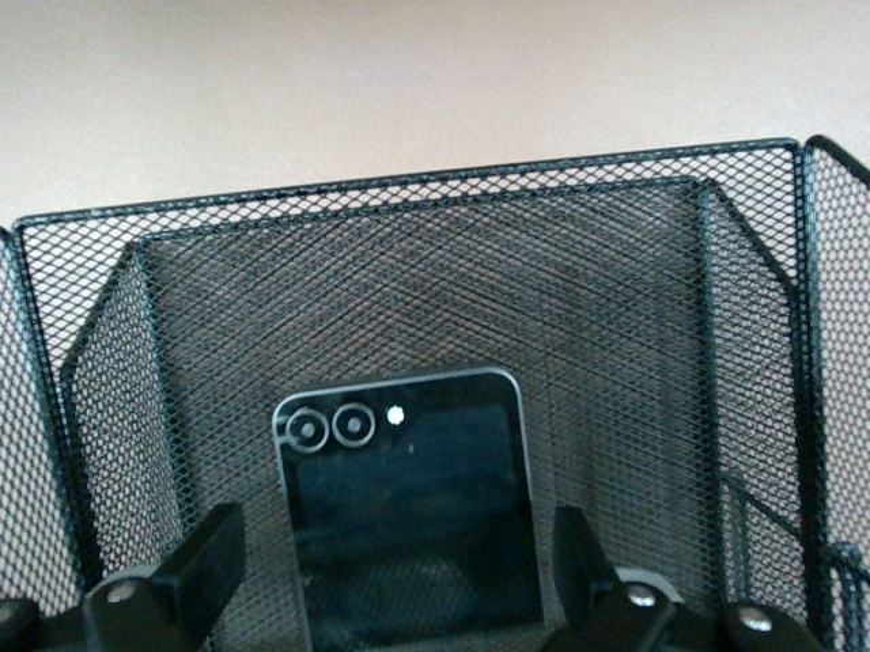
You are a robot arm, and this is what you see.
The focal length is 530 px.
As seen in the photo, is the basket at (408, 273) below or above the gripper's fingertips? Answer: Above.
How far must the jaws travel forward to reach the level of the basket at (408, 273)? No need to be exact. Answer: About 70 mm.
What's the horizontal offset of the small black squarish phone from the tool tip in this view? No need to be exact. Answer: 2 mm right.
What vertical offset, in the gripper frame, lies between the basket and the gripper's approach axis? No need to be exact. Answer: 75 mm up.
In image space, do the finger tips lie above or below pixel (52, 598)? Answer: Above.
